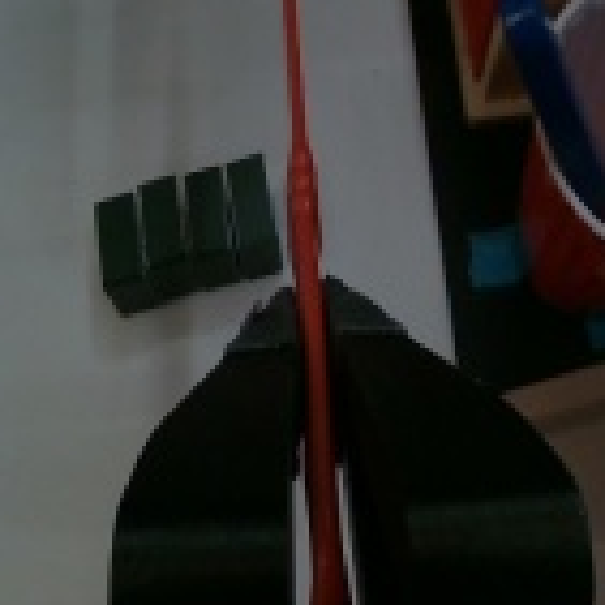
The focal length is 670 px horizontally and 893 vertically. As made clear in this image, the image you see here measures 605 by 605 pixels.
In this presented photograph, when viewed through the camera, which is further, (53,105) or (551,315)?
(53,105)

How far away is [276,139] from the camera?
385 mm

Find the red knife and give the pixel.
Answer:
[302,186]

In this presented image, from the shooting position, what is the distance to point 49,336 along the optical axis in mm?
358

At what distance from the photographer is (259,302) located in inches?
14.08

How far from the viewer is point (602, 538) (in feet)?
1.06

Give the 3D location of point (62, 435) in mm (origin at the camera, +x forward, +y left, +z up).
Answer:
(344, 124, -51)

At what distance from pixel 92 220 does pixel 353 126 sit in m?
0.15

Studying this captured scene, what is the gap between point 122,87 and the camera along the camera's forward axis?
398 millimetres

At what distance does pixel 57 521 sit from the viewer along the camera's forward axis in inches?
13.09

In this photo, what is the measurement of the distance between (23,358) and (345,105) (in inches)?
8.19

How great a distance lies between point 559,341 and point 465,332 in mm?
48

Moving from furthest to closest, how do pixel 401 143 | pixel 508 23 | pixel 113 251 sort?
pixel 401 143
pixel 113 251
pixel 508 23

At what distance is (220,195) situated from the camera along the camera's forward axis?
1.096 feet

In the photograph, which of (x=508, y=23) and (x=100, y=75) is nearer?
(x=508, y=23)

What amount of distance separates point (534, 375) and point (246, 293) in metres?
0.15

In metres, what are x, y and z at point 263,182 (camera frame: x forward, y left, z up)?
(0.336, 0.020, 0.046)

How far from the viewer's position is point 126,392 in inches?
13.72
